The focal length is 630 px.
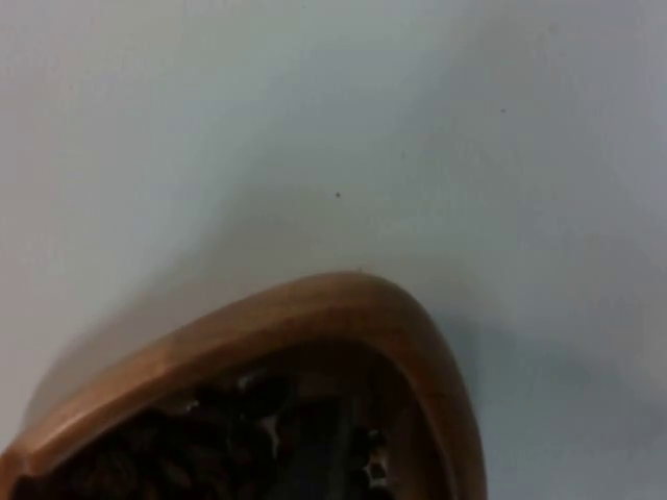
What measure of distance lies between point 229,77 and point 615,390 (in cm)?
10.3

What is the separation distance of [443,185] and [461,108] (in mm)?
16

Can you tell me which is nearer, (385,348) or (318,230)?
(385,348)

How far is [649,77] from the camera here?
0.13 meters

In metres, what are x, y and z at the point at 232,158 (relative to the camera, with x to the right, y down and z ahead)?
(-0.020, -0.022, 0.128)

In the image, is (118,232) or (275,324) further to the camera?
(118,232)

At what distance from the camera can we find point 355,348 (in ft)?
0.36

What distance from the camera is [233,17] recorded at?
0.12 m

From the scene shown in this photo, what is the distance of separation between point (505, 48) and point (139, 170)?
0.08 metres

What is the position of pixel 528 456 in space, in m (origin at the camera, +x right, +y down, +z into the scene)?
(0.042, 0.040, 0.137)

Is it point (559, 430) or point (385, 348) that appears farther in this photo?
point (559, 430)

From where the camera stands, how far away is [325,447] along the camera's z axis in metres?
0.10

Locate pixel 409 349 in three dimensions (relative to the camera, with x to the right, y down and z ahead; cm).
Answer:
(1.4, 1.4, 11.2)

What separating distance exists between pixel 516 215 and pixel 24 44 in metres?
0.10

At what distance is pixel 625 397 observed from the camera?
13.6cm

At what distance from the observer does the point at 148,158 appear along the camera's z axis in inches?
5.03

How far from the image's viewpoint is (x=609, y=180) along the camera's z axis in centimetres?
13.0

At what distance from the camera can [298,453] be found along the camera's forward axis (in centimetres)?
9.5

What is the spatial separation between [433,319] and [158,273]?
0.188 ft

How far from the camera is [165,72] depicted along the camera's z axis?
0.413 feet

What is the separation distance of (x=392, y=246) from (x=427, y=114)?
0.090 ft
